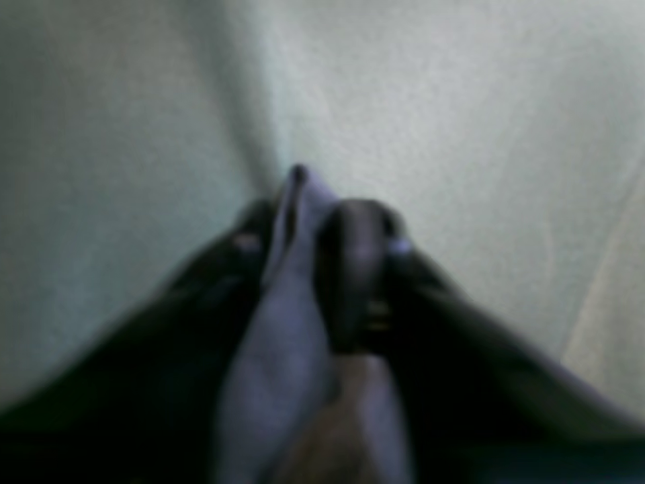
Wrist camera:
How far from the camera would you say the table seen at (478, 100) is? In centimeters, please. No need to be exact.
~14 centimeters.
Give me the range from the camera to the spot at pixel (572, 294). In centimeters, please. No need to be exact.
~13 centimeters.
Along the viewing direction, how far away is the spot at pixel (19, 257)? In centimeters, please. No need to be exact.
~11 centimeters.
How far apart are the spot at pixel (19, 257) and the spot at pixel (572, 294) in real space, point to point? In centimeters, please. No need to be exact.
~18 centimeters.
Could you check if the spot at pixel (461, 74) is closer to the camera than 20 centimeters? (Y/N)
Y.
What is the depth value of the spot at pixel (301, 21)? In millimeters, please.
~130 millimeters.
